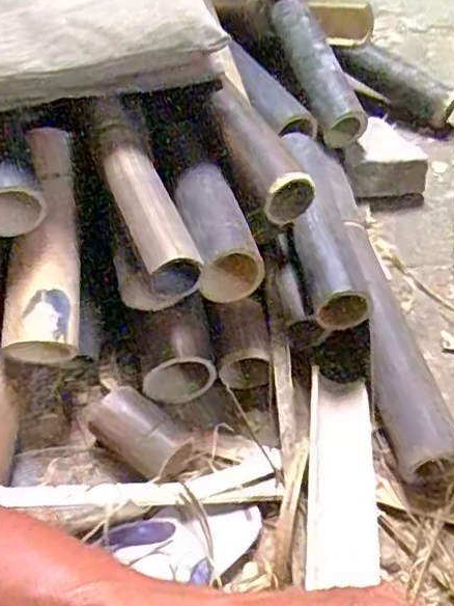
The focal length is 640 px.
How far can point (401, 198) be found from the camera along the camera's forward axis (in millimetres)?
897

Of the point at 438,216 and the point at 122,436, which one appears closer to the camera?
the point at 122,436

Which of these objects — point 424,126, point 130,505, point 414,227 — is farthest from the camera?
point 424,126

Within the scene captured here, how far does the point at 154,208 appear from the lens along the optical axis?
62.6 cm

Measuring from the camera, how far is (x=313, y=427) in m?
0.639

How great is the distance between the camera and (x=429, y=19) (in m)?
1.309

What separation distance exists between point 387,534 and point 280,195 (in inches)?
13.18

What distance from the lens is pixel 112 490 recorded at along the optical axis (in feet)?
1.895

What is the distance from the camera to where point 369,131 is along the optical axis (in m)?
0.866

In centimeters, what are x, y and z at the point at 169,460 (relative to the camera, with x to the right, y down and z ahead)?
(-5.3, 14.5, 59.7)

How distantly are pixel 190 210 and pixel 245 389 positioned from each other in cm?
19.4

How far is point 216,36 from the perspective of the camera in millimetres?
626

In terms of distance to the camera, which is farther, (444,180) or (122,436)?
(444,180)

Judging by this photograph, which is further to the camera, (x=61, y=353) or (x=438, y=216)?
(x=438, y=216)

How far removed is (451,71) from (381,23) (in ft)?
0.727

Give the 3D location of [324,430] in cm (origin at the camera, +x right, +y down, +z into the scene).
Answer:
(9.9, 12.8, 64.3)

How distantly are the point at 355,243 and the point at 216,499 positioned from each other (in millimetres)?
323

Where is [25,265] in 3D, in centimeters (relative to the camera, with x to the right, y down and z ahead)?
(-19.6, -3.7, 63.5)

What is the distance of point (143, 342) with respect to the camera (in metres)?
0.689

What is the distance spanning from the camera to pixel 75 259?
645mm

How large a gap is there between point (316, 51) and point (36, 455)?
2.205 feet

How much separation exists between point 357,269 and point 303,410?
15.8cm

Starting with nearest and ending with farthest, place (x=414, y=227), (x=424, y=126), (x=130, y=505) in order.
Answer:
(x=130, y=505) < (x=414, y=227) < (x=424, y=126)
